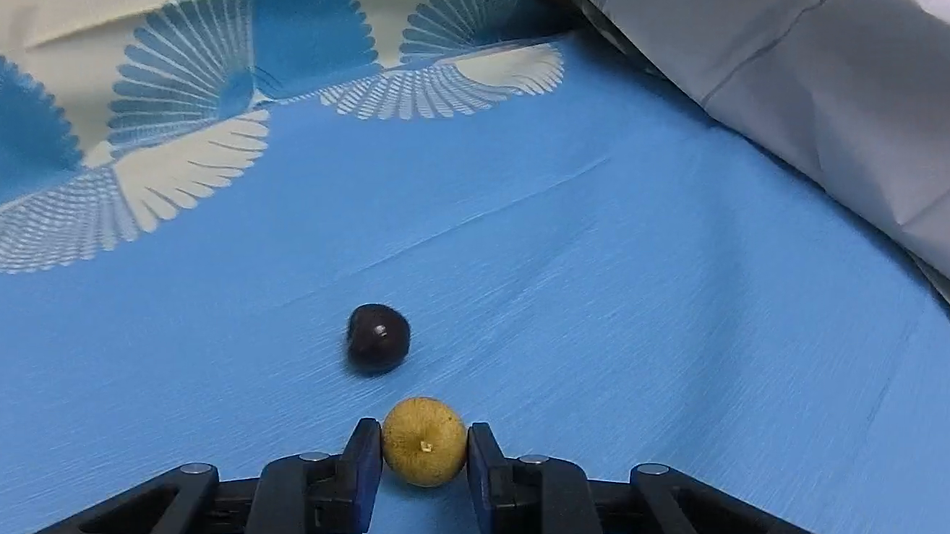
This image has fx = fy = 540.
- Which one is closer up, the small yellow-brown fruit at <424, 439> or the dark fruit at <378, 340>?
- the small yellow-brown fruit
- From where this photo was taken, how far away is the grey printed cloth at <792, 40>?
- 27.1 cm
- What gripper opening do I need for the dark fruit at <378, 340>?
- 2.3 cm
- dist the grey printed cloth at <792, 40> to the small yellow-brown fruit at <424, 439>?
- 35.6 cm
